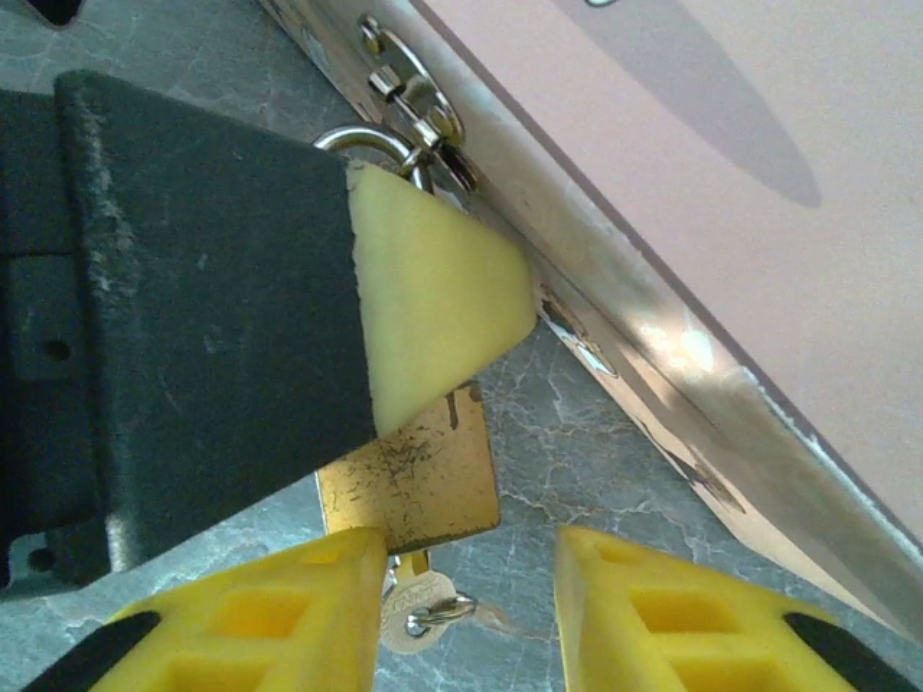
Prompt: With pixel x increasing to the right, is the pink tin seen at [678, 159]'s x-coordinate minus the image centre's x negative or positive?
Response: positive

Prompt: Would the pink tin seen at [678, 159] be right of centre in a horizontally flipped copy of this image?
Response: no

Prompt: Reading the image line by line, starting at the top like a page of text, which of the key seen at [416, 613] or the padlock seen at [411, 483] comes later?
Response: the key

